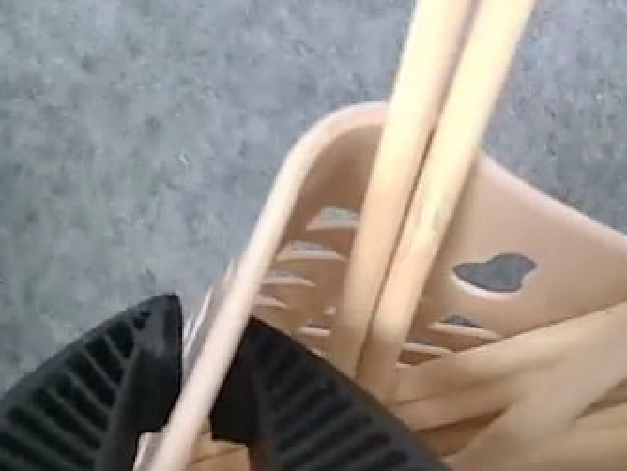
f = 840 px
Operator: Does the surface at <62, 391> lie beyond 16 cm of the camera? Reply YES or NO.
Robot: NO
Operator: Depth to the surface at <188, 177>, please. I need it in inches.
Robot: 10.7 in or so.
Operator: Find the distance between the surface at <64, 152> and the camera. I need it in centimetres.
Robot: About 26.6 cm.
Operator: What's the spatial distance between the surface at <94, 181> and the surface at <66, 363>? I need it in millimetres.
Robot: That's roughly 160 mm.
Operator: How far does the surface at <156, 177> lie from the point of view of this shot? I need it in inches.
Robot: Roughly 10.6 in from the viewpoint.
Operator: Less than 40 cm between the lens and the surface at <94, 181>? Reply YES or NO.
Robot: YES
